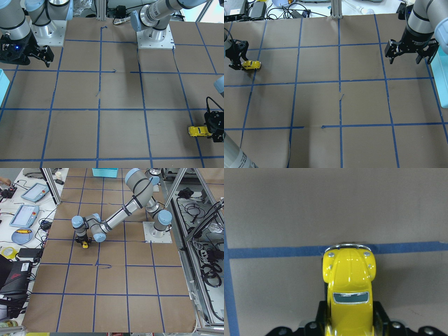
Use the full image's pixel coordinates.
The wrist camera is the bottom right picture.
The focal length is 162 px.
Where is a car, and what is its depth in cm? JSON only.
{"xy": [350, 276], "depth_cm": 14.0}
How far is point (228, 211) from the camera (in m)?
0.156
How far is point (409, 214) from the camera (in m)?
0.162
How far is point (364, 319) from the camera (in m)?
0.134
